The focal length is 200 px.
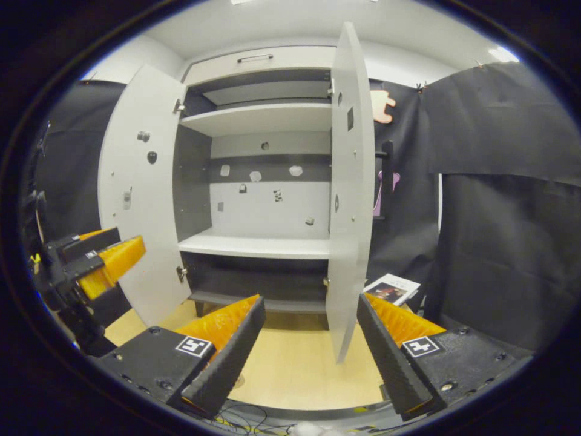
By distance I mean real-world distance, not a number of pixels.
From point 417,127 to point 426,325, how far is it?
1233mm

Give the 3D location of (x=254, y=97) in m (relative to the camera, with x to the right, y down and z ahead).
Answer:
(-0.158, -0.544, 0.629)

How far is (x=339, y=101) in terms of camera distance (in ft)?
1.07

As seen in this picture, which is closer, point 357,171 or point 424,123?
point 357,171

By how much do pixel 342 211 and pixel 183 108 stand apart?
1.885 ft

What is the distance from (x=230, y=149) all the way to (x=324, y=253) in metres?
0.60

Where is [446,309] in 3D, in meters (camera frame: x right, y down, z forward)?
(0.817, 0.558, 0.669)

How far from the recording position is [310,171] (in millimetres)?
741

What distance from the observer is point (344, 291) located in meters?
0.29

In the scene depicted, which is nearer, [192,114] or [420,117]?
[192,114]

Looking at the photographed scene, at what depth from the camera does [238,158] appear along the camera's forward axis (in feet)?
2.44

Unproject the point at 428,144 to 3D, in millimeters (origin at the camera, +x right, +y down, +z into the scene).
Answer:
(790, -500, 843)

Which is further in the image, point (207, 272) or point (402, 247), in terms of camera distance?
point (402, 247)

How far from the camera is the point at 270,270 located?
77.7cm

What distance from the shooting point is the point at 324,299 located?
1.943 ft

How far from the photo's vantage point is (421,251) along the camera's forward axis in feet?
3.13

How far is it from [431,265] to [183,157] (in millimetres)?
1426

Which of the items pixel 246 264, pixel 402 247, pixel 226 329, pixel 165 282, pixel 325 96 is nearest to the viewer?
pixel 226 329

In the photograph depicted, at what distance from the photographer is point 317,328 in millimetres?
574

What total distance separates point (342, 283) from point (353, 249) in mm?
98

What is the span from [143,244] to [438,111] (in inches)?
56.17

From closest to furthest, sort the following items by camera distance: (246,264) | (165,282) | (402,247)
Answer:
(165,282) < (246,264) < (402,247)

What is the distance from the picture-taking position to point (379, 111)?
85.2 cm
